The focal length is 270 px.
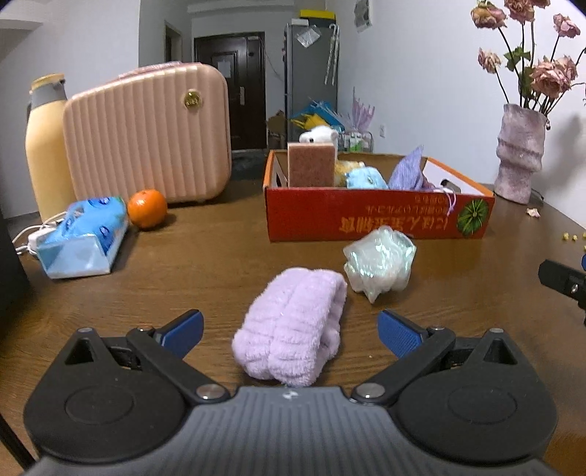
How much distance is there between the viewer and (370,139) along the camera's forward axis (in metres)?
1.902

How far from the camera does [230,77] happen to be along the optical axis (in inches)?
151.64

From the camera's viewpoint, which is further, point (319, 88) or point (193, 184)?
point (319, 88)

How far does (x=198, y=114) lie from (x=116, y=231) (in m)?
0.208

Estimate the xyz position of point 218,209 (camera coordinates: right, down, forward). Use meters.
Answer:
(-0.117, -0.056, 0.425)

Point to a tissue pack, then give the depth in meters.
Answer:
[82, 236], 0.243 meters

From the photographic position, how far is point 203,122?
0.372 meters

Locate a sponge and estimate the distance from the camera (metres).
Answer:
(311, 164), 0.393 metres

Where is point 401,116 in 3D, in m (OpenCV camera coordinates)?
(0.670, -0.783, 1.449)

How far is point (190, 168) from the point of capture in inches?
15.95

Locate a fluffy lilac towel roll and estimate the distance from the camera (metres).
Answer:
(293, 325), 0.165 metres

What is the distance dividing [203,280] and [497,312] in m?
0.307

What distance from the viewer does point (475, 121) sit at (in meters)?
0.840

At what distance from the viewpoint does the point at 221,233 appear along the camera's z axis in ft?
1.171

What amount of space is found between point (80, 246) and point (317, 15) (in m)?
3.252

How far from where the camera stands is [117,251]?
12.18 inches

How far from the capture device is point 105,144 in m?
0.352

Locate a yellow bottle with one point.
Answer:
[45,146]

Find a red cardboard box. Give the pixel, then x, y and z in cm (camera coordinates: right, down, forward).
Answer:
[366, 214], at (8.9, -3.6, 31.8)

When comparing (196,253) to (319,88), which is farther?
(319,88)

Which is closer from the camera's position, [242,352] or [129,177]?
[242,352]

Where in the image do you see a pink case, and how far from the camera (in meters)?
(146,135), 0.363 meters

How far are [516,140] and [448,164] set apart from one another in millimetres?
681
